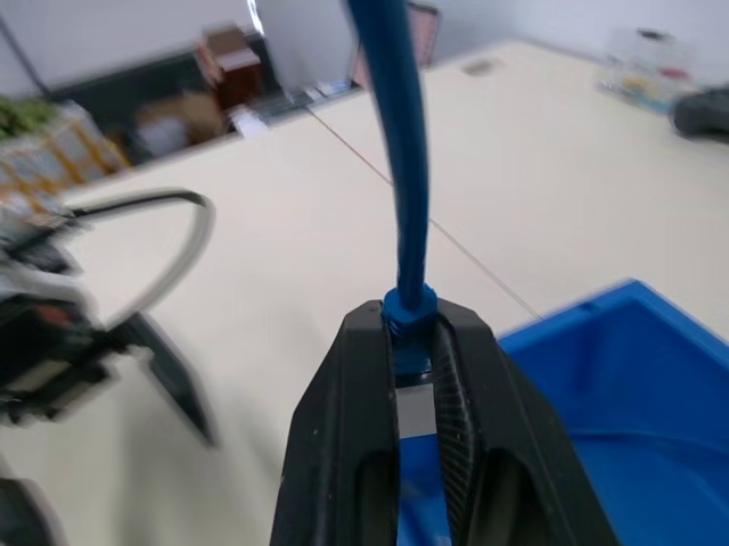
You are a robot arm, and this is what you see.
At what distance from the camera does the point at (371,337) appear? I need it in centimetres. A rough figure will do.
8 cm.
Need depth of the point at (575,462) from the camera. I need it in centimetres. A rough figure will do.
6 cm.
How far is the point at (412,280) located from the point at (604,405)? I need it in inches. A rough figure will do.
9 in.
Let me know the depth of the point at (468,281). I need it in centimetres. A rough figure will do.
36 cm.
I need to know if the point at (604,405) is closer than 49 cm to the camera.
Yes.
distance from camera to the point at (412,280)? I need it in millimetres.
80 mm.
